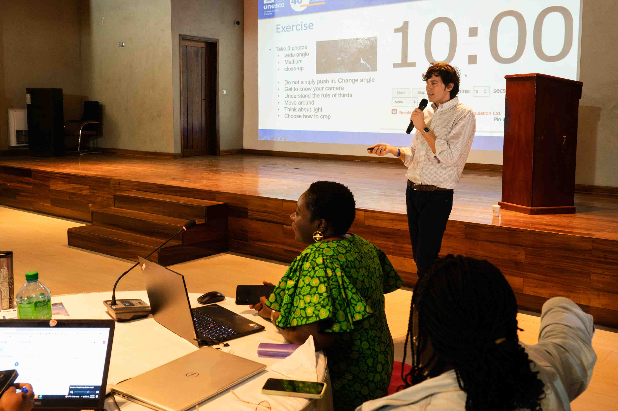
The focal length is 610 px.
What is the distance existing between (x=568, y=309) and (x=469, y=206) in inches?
147

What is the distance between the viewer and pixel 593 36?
6.43 m

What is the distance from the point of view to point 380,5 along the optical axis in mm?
8429

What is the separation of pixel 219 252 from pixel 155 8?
511 centimetres

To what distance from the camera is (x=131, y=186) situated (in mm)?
6480

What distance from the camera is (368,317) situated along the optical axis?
1.75 m

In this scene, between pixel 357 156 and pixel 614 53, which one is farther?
pixel 357 156

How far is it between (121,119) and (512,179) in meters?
6.92

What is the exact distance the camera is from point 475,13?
7611mm

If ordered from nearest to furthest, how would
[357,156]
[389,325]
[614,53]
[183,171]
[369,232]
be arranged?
[389,325] < [369,232] < [614,53] < [183,171] < [357,156]

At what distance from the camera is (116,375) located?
1533mm

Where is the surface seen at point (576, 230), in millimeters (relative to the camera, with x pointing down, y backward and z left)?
(163, -4091, -1730)

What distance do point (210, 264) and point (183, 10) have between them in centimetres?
534

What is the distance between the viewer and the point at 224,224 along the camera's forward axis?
5537 mm

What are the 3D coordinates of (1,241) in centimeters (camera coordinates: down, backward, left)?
(35, -569, 294)

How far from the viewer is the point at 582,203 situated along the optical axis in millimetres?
5674

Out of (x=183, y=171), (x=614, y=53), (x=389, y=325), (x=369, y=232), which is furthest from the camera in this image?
(x=183, y=171)

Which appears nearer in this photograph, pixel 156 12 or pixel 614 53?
pixel 614 53

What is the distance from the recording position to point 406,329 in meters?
3.71

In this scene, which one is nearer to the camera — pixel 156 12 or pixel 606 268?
pixel 606 268

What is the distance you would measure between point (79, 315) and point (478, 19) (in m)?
6.81

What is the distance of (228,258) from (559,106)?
295cm

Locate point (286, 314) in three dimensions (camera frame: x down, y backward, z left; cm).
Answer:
(31, -173, 7)
